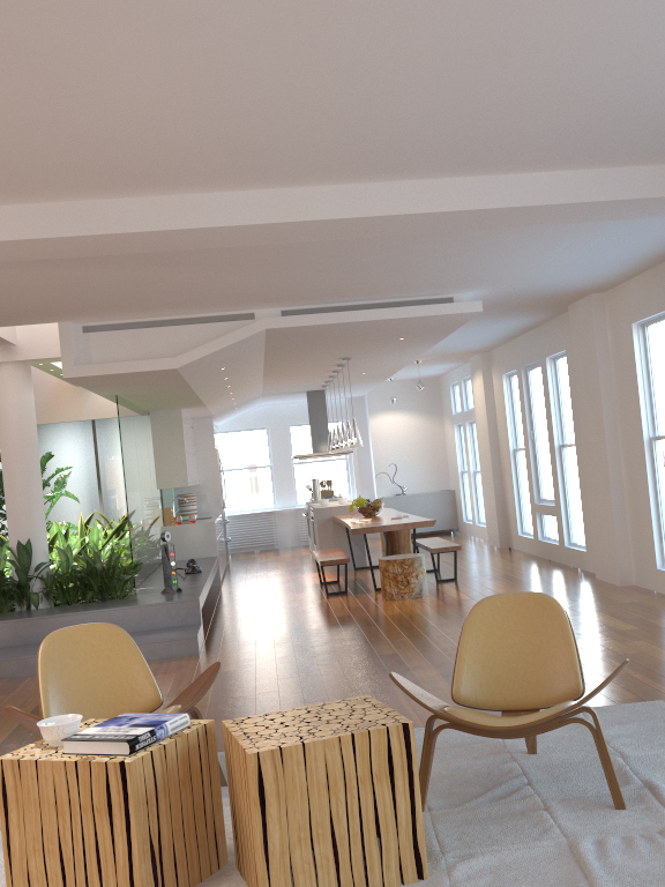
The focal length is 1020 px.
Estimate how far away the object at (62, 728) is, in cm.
353.5
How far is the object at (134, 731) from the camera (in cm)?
348.4
